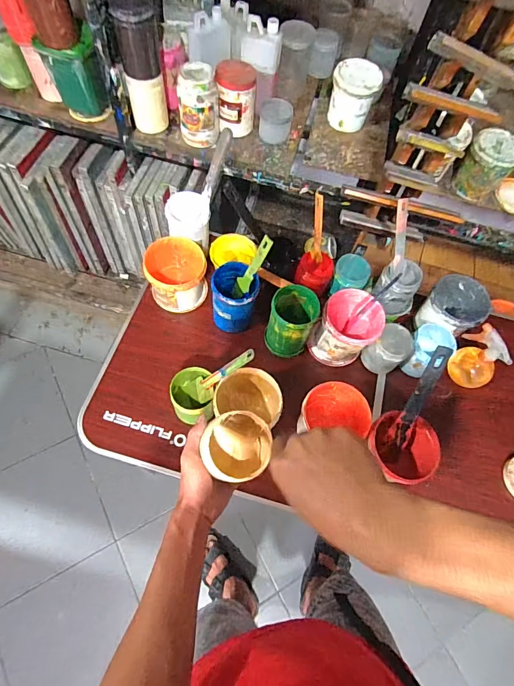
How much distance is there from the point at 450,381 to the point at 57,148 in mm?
1281

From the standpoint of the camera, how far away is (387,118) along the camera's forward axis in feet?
3.78

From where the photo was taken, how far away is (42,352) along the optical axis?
155.5 cm

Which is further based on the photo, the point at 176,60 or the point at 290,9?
the point at 290,9

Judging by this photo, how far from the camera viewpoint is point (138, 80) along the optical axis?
0.94m

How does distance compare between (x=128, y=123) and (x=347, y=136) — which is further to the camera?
(x=347, y=136)

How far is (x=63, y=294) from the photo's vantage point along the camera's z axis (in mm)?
1614

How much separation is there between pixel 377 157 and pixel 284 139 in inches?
10.78

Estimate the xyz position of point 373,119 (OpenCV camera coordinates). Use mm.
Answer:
(357, -685, 1155)

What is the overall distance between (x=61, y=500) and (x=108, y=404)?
79.7 cm

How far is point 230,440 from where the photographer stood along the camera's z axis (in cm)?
55.1

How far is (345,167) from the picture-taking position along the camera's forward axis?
1.06m

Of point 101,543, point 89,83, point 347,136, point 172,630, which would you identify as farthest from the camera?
point 101,543

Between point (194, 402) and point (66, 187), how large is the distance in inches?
35.07

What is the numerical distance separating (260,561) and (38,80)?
1.60 meters

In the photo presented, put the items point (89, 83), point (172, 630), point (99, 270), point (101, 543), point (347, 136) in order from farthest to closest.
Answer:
point (99, 270), point (101, 543), point (347, 136), point (89, 83), point (172, 630)

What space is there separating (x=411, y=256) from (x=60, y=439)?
5.673 ft

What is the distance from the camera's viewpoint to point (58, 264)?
1.58m

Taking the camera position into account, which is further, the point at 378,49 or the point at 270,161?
the point at 378,49

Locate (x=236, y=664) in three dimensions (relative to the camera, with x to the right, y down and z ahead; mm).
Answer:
(-23, 365, 428)

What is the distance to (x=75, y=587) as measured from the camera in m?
1.23

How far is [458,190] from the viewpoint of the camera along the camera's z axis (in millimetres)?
1049

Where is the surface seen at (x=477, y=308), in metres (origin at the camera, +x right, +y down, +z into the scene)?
(0.516, -0.082, 0.881)
